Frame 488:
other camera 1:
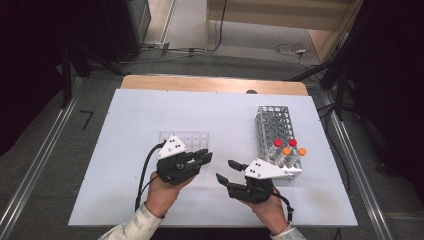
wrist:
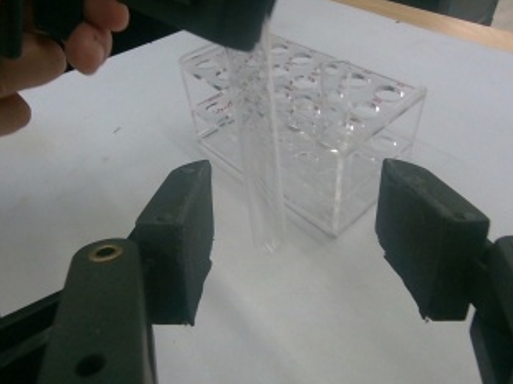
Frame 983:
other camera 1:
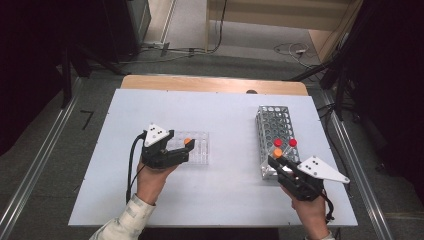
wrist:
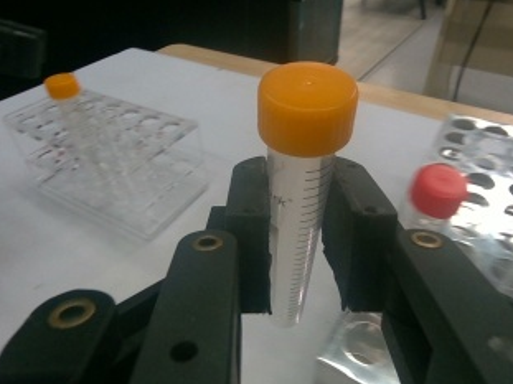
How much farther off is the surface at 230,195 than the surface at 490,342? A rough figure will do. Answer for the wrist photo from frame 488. 20 cm
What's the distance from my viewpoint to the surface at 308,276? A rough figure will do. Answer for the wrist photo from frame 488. 21 cm
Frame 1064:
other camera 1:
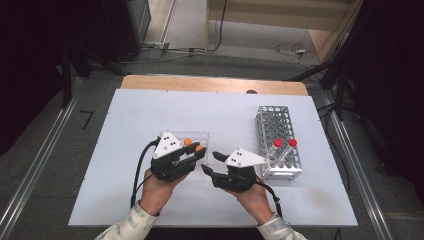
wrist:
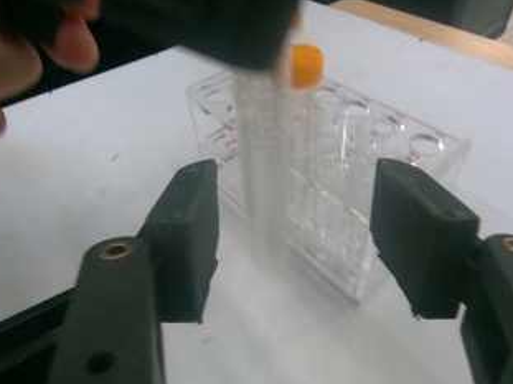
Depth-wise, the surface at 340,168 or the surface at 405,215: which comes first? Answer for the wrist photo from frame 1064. the surface at 405,215
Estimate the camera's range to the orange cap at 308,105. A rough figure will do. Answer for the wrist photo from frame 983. 6 cm
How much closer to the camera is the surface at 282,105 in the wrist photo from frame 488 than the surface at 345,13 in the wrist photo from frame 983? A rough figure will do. 298 cm
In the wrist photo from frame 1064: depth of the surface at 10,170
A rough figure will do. 31 cm
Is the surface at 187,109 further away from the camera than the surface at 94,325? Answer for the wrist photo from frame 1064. yes
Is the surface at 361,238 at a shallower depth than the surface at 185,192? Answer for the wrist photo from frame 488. no
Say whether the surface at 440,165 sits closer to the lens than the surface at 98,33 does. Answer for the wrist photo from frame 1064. yes
